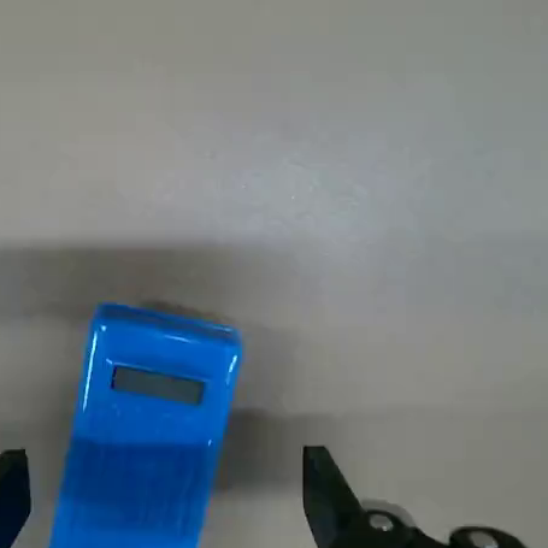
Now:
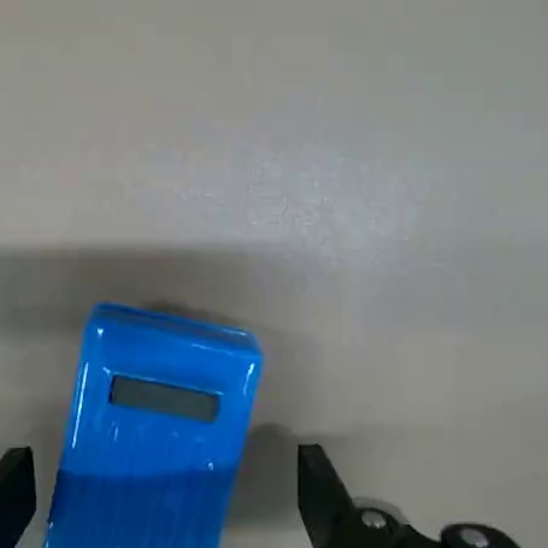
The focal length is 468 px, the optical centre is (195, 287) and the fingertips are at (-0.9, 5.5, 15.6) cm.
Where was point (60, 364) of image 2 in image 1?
[66, 354]
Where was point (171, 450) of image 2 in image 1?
[164, 428]
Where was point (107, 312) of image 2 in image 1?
[109, 311]
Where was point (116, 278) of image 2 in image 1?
[116, 279]
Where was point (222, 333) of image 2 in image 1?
[209, 329]
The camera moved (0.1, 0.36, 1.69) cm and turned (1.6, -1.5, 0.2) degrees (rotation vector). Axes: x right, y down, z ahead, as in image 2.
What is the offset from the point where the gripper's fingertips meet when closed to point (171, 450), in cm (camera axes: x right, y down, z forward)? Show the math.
Match in image 1: (164, 428)
Lens distortion: small
Corrected for the turn = (164, 428) rotated by (-1.6, 1.5, -0.2) degrees = (177, 442)
Shift in y = 442 - 450 = -8 px, too small to triangulate
Estimated depth ~ 13.1 cm
Right of the camera = (x - centre x) * depth / focal length = (171 - 195) * 13.1 / 468 = -0.7 cm
Down from the camera = (y - centre y) * depth / focal length = (450 - 287) * 13.1 / 468 = 4.6 cm
From the fingertips = (right, down, depth) - fingertips = (-0.7, 4.6, 13.1) - (-0.9, 5.5, 15.6) = (0.2, -0.9, -2.5) cm
Would closing now pinch that exact spot? maybe
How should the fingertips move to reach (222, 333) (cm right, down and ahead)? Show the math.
Match in image 1: (209, 329)
Lens distortion: small
Corrected for the turn = (209, 329) rotated by (-1.6, 1.5, -0.2) degrees = (222, 342)
Shift in y = 342 - 333 = 9 px, too small to triangulate
Estimated depth ~ 14.2 cm
Right of the camera = (x - centre x) * depth / focal length = (222 - 195) * 14.2 / 468 = 0.8 cm
Down from the camera = (y - centre y) * depth / focal length = (333 - 287) * 14.2 / 468 = 1.4 cm
From the fingertips = (right, down, depth) - fingertips = (0.8, 1.4, 14.2) - (-0.9, 5.5, 15.6) = (1.7, -4.1, -1.4) cm
Would closing now pinch that exact spot? no
